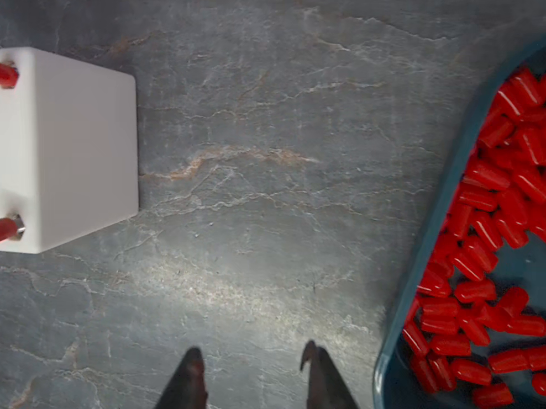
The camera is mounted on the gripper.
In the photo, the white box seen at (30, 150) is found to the left of the gripper.
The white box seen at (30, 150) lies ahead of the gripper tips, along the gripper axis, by 12.3 cm.
